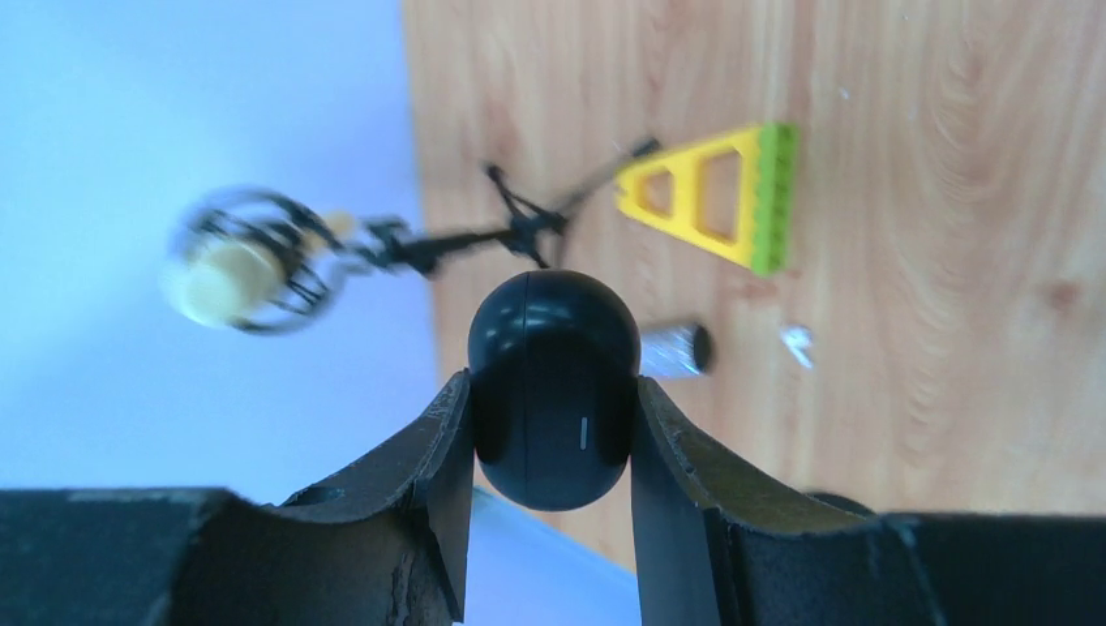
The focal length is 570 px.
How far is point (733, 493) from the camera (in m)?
0.075
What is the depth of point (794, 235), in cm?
38.2
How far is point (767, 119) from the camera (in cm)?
37.4
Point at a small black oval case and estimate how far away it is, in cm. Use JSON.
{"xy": [554, 342], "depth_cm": 11.7}
